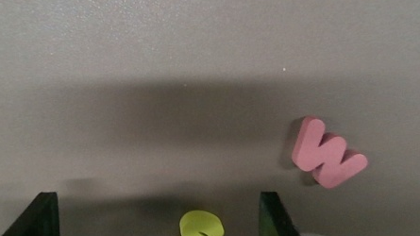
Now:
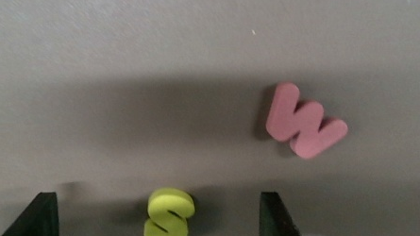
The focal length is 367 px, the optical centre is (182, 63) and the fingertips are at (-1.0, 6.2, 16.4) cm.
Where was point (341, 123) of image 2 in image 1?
[361, 156]
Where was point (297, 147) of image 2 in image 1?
[320, 177]
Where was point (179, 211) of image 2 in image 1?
[210, 234]
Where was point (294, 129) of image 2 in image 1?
[319, 161]
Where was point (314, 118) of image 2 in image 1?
[337, 151]
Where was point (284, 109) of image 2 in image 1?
[310, 142]
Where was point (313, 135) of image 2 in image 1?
[336, 167]
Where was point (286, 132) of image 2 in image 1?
[311, 163]
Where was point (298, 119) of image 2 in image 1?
[323, 151]
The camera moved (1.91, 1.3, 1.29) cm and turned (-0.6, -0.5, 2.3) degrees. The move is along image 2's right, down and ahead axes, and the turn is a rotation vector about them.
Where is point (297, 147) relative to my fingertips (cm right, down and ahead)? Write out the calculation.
In image 1: (320, 177)
Lens distortion: small
With the camera's turn undone = (320, 177) rotated by (0.6, 0.5, -2.3) degrees = (328, 167)
Disparity in x = 328 - 297 = 31 px
Pixels from centre = 328 - 182 = 146 px
Depth = (focal length * move right - pixels from centre * move ahead) / disparity = (367 * 1.91 - 146 * 1.29) / 31 = (700.97 - 188.34) / 31 = 512.63 / 31 = 16.5 cm
Right of the camera = (x - centre x) * depth / focal length = (297 - 182) * 16.5 / 367 = 5.2 cm
Down from the camera = (y - centre y) * depth / focal length = (147 - 63) * 16.5 / 367 = 3.8 cm
From the fingertips = (right, down, depth) - fingertips = (5.2, 3.8, 16.5) - (-1.0, 6.2, 16.4) = (6.2, -2.4, 0.1) cm
Between the fingers? no
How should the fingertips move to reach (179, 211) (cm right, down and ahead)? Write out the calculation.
In image 1: (210, 234)
Lens distortion: small
With the camera's turn undone = (210, 234) rotated by (0.6, 0.5, -2.3) degrees = (220, 228)
Disparity in x = 220 - 179 = 41 px
Pixels from centre = 220 - 182 = 38 px
Depth = (focal length * move right - pixels from centre * move ahead) / disparity = (367 * 1.91 - 38 * 1.29) / 41 = (700.97 - 49.02) / 41 = 651.95 / 41 = 15.9 cm
Right of the camera = (x - centre x) * depth / focal length = (179 - 182) * 15.9 / 367 = -0.1 cm
Down from the camera = (y - centre y) * depth / focal length = (211 - 63) * 15.9 / 367 = 6.4 cm
From the fingertips = (right, down, depth) - fingertips = (-0.1, 6.4, 15.9) - (-1.0, 6.2, 16.4) = (0.9, 0.2, -0.5) cm
Between the fingers? yes
